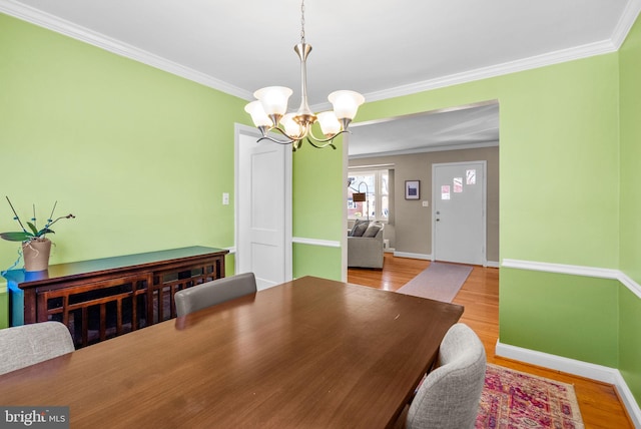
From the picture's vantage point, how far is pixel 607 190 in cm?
210

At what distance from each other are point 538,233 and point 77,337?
10.5 feet

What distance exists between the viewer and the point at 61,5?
176 centimetres

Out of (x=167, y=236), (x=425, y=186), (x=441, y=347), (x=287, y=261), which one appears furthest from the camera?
(x=425, y=186)

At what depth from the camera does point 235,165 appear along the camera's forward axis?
10.1 ft

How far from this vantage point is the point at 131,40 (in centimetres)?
214

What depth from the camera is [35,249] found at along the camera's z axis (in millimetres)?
1660

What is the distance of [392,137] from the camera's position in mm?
5293

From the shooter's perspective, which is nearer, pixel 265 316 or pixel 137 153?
pixel 265 316

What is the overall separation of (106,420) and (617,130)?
3.08 m

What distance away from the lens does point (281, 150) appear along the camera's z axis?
344 centimetres

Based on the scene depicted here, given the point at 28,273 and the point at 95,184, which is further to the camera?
the point at 95,184

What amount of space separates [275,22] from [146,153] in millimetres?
1404

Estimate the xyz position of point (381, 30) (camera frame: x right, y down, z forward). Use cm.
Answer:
(40, -122, 198)

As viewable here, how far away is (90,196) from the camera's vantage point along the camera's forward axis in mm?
2072

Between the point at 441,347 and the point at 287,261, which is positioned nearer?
the point at 441,347

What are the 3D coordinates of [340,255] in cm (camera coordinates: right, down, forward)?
(22, 45, 334)

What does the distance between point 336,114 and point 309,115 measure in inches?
5.6

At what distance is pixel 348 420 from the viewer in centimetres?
69

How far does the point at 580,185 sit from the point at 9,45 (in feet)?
12.6

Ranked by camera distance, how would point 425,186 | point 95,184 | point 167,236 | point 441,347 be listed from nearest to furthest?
point 441,347 < point 95,184 < point 167,236 < point 425,186

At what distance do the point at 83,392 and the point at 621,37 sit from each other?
328 centimetres

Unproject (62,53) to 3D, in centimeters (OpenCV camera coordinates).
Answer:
(-169, -105, 195)
